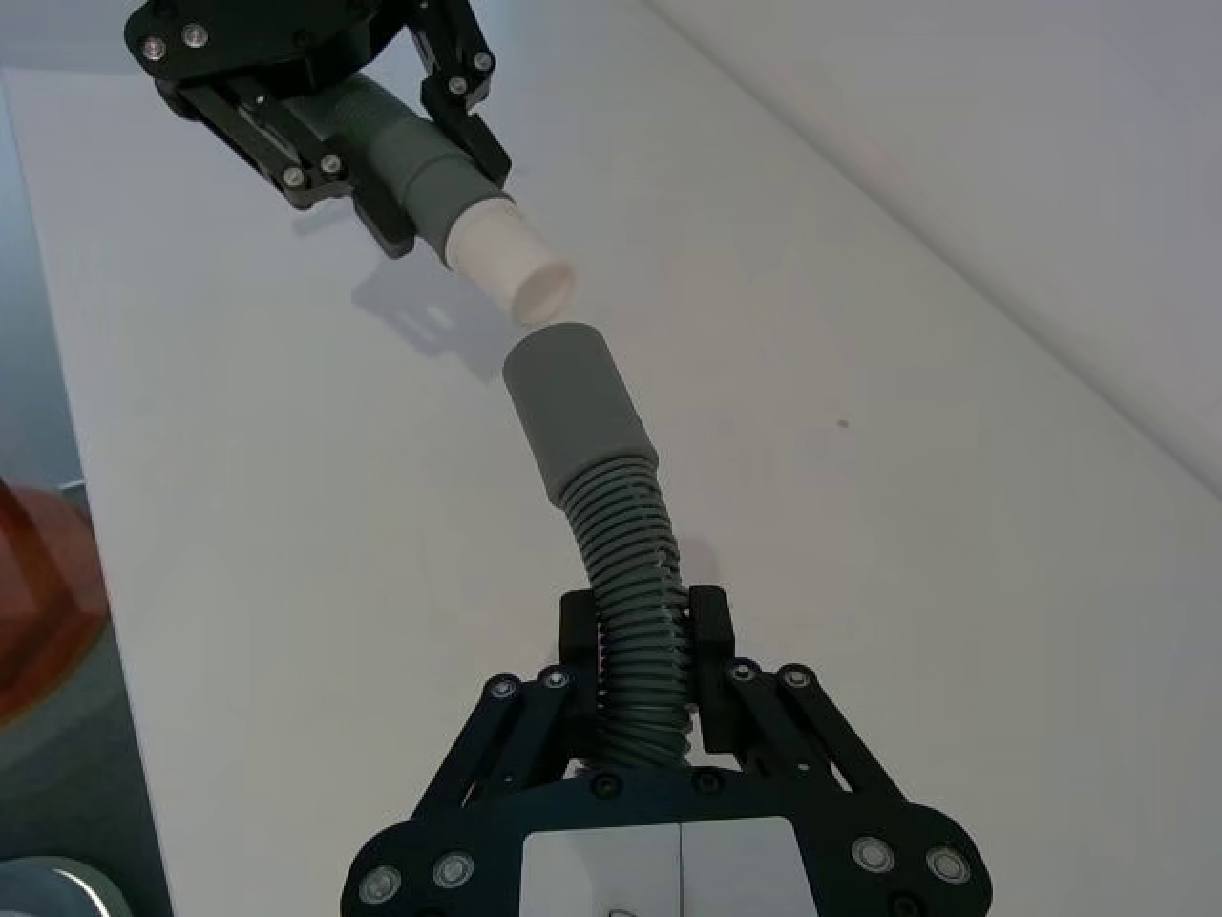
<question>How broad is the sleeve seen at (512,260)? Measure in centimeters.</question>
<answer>2.0</answer>
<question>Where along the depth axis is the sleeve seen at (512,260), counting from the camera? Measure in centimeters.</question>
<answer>19.1</answer>
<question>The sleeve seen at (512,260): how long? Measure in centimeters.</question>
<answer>3.5</answer>
